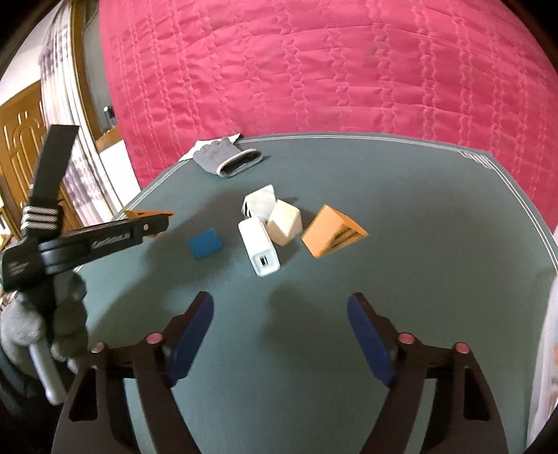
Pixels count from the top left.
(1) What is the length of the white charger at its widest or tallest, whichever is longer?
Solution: About 5.3 cm, I think.
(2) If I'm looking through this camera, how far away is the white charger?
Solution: 16.5 cm, roughly.
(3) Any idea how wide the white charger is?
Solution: roughly 2.1 cm
